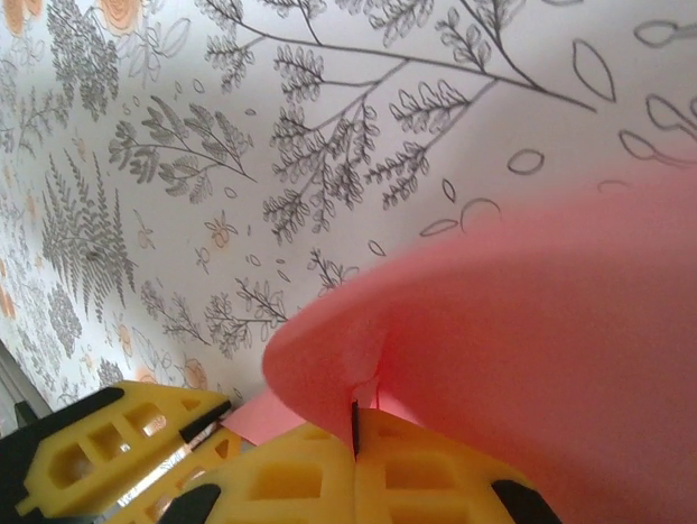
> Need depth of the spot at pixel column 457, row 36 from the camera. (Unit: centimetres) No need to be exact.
8 centimetres
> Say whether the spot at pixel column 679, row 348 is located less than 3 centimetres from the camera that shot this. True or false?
false
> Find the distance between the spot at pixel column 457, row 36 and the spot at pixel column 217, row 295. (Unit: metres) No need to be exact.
0.12 metres
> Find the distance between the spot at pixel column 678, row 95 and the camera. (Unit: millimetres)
63 millimetres
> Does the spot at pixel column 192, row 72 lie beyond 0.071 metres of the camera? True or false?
true
